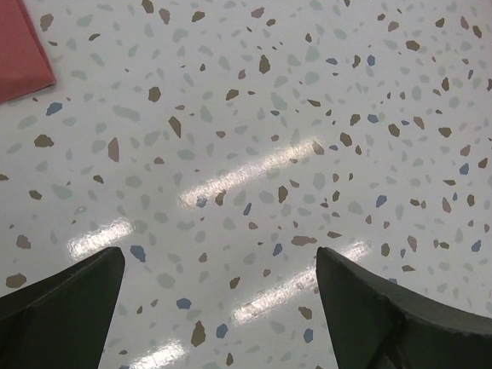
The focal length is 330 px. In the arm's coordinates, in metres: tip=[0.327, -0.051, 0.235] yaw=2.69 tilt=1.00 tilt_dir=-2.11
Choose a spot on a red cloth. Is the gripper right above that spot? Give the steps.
Red cloth: pixel (4, 66)
Spot straight below the gripper: (197, 251)
Offset right in the image ~ -0.200 m
Offset up in the image ~ 0.183 m
Image right, in the arm's axes = (cos(yaw), sin(yaw)) = (cos(2.69), sin(2.69)) = (-0.900, 0.436)
Image up, in the arm's axes = (-sin(yaw), cos(yaw)) = (-0.436, -0.900)
Move = offset right * image right + offset up * image up = -0.200 * (-0.900, 0.436) + 0.183 * (-0.436, -0.900) = (0.100, -0.252) m
Target = tip + move = (0.327, -0.051) + (0.100, -0.252) = (0.427, -0.303) m
Length of the move = sqrt(0.100**2 + (-0.252)**2) = 0.271 m
Lined up (within 0.02 m)? 0.271 >= 0.02, so no
